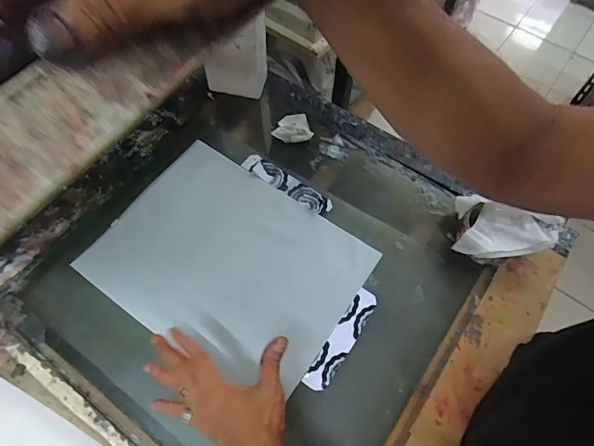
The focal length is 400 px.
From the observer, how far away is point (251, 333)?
21.02 inches

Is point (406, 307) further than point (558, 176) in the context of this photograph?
Yes

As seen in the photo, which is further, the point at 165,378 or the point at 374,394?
the point at 374,394

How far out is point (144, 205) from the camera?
59.6 cm

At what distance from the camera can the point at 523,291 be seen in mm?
558

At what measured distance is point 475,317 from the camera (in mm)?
544

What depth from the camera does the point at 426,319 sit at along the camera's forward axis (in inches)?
21.42

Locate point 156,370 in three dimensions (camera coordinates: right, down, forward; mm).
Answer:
(-156, 164, 449)

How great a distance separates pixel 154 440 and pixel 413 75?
1.606 feet

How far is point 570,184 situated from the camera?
0.270 metres

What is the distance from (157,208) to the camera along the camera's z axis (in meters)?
0.597

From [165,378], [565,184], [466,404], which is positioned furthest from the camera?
[466,404]

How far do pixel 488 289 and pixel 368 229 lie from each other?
18.8cm

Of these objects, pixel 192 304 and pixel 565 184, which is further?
pixel 192 304

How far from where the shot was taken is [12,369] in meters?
0.502

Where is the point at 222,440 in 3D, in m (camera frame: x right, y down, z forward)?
(-0.073, 0.214, 0.398)

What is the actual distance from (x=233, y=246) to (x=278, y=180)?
12.8 cm

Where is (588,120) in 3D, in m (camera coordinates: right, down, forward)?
(0.194, -0.068, 0.268)

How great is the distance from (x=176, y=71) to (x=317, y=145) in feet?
1.599

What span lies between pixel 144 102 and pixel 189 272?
40.8 cm

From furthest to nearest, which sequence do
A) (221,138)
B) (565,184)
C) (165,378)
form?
(221,138) → (165,378) → (565,184)

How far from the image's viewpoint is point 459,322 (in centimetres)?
54.2

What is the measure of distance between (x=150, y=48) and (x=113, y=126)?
0.133ft
